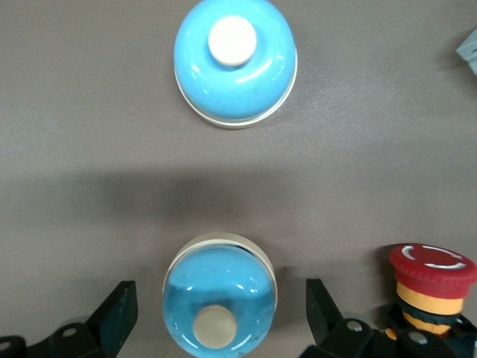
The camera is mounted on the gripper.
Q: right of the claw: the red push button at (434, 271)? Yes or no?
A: yes
